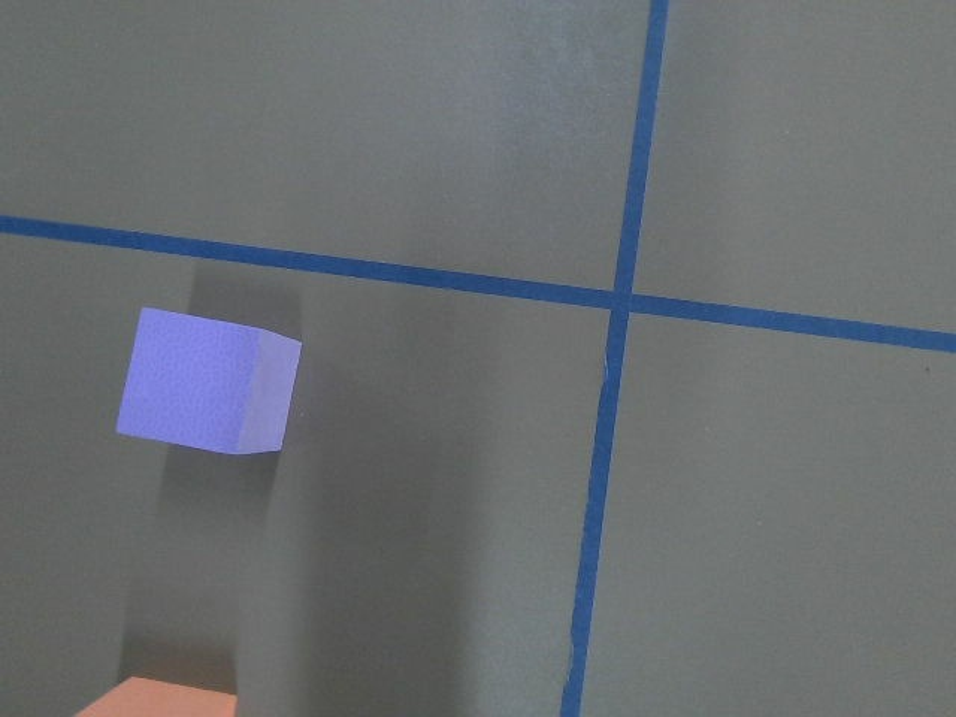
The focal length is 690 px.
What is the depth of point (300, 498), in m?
0.38
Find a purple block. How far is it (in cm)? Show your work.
Location: (211, 381)
Edge pixels: (129, 369), (290, 399)
Size in pixels = sqrt((290 - 129)^2 + (399 - 369)^2) = 164 px
Physical size: about 8.0 cm
Depth = focal length * physical size / size in pixels = 690 * 8.0 / 164 = 33.7 cm
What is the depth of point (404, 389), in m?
0.38
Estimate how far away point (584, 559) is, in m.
0.37
